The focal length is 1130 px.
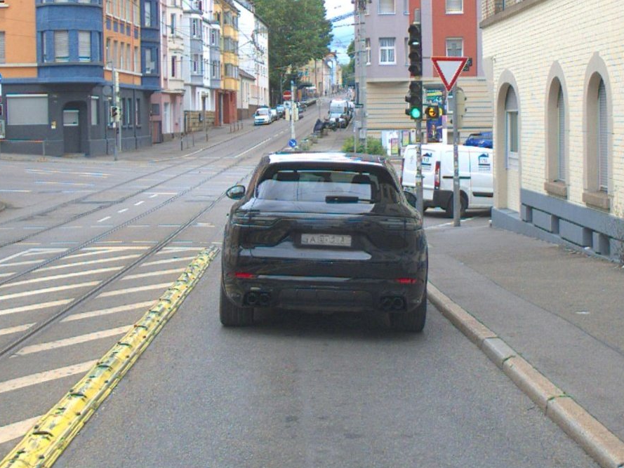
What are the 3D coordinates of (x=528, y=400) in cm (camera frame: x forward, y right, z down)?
(781, 148, 108)

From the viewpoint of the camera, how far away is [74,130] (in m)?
67.6

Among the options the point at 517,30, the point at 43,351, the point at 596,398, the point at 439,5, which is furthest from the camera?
the point at 439,5

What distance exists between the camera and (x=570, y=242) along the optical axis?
18.8 m

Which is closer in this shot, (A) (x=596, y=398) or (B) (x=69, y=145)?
(A) (x=596, y=398)

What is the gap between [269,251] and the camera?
10007 millimetres

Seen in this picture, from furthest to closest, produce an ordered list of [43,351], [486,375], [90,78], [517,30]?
[90,78] > [517,30] > [43,351] > [486,375]

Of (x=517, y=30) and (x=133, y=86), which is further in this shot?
(x=133, y=86)

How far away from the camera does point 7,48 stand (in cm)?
6629

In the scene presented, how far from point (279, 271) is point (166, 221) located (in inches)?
682

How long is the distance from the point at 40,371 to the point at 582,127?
11527 mm

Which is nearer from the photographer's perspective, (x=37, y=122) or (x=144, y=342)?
(x=144, y=342)

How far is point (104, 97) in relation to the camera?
66.7 metres

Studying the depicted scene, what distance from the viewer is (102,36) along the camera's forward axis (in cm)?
6716

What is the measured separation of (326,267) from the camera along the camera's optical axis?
986 cm

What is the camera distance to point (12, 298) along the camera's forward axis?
43.2ft

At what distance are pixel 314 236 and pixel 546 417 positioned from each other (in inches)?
128

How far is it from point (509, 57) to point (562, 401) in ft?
56.2

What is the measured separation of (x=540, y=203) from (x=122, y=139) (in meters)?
58.1

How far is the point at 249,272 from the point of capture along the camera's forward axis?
10.0 m

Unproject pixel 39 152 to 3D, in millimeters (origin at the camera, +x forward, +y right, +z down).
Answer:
(66454, -15964, -4570)

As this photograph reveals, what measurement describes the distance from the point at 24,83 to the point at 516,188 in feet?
156

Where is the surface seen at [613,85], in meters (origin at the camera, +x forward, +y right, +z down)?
(16.04, 4.30, -2.02)
